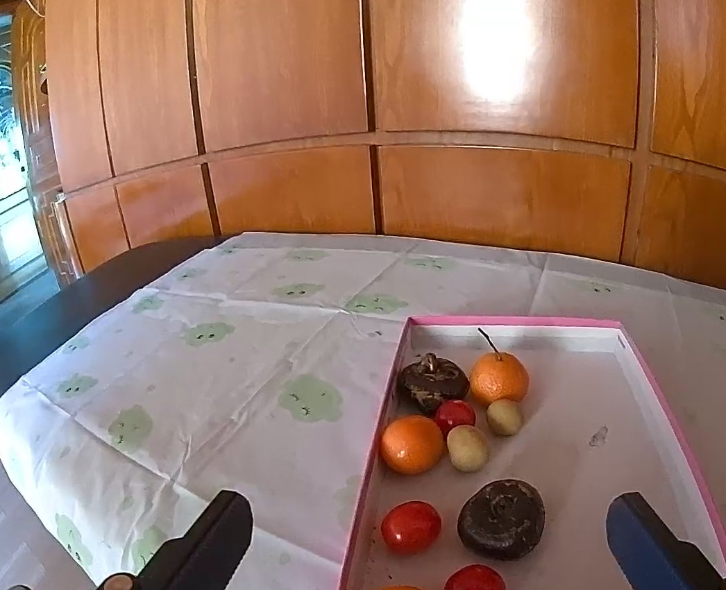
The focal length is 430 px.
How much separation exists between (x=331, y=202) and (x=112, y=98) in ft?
2.212

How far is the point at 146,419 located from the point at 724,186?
2.301ft

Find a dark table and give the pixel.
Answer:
(51, 315)

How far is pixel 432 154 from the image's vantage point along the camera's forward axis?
58.6 centimetres

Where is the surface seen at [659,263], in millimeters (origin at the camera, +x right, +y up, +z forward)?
(403, 60, 485)

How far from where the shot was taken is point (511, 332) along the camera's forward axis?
0.335 metres

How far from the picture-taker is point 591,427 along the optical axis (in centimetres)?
24.5

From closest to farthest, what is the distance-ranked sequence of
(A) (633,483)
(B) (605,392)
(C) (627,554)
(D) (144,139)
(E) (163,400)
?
(C) (627,554) < (A) (633,483) < (B) (605,392) < (E) (163,400) < (D) (144,139)

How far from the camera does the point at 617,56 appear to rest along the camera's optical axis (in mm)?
407

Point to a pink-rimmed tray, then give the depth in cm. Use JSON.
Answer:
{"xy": [670, 429], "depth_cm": 20.2}

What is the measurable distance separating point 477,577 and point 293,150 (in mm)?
671

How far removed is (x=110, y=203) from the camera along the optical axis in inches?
39.06

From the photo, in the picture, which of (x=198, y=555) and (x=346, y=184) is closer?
(x=198, y=555)

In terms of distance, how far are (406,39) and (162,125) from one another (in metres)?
0.548

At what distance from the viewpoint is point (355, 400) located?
0.309 m

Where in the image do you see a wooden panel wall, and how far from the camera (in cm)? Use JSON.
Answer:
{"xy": [502, 93], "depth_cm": 50.3}

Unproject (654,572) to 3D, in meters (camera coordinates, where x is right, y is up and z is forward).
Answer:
(0.060, -0.057, 0.059)

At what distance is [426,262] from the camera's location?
53.1 centimetres

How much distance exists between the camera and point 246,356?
1.271ft

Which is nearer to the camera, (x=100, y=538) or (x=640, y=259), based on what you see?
(x=100, y=538)
